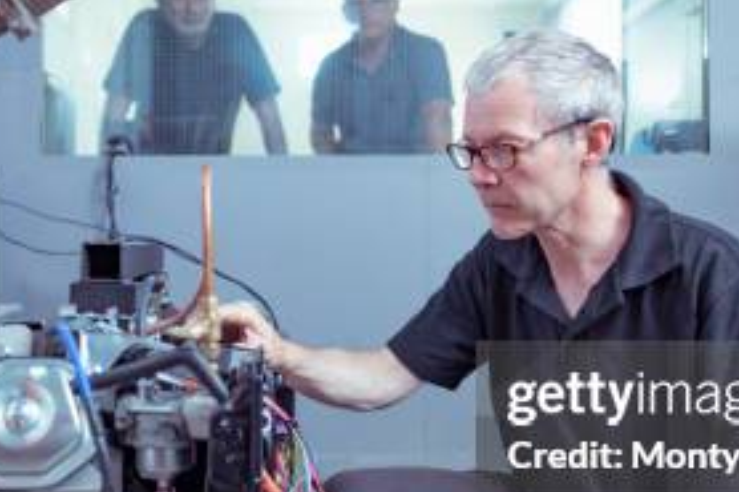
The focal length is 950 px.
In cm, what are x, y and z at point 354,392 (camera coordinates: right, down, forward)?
(-3, 24, 155)

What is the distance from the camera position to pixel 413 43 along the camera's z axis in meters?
2.73

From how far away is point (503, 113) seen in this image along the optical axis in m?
1.34

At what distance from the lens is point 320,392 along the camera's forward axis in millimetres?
1538

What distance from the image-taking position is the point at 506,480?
4.99ft

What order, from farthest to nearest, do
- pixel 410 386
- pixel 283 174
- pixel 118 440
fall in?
pixel 283 174 > pixel 410 386 > pixel 118 440

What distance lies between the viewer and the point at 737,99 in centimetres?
271

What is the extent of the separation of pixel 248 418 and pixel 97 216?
1.91 meters

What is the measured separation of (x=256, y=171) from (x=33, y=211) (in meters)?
0.64

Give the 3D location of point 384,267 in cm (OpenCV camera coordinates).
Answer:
(4, 6, 267)

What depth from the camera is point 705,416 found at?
51.8 inches

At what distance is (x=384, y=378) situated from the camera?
5.23 ft

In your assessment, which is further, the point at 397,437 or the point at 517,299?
the point at 397,437

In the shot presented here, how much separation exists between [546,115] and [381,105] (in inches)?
55.6

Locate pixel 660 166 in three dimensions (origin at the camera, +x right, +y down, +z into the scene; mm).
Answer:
(817, -225, 2700)

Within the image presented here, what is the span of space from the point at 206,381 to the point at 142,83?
1.99m

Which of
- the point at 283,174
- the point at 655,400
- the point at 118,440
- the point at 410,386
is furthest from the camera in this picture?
the point at 283,174

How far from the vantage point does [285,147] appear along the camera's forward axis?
2.68 metres

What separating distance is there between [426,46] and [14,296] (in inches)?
53.8

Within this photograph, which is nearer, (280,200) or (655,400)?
(655,400)

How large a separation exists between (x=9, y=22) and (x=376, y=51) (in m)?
2.02

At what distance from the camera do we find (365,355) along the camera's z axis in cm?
161

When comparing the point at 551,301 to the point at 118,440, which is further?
the point at 551,301
